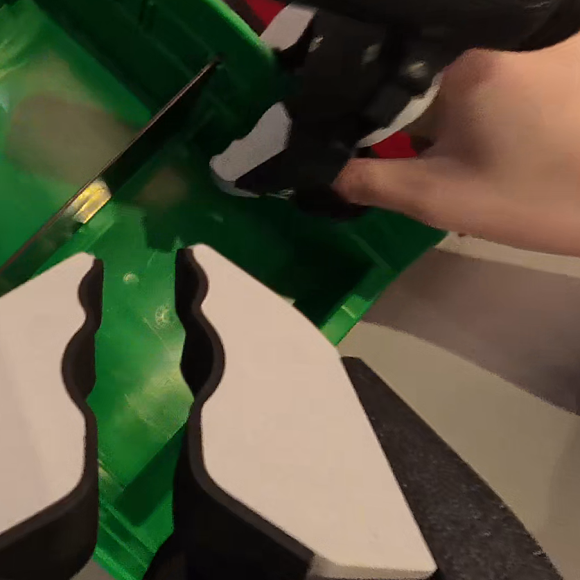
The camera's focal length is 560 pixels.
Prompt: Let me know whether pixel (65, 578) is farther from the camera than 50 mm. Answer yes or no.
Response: yes

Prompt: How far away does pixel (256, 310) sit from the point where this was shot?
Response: It's 107 mm away.

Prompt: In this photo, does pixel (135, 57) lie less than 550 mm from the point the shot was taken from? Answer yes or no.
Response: yes

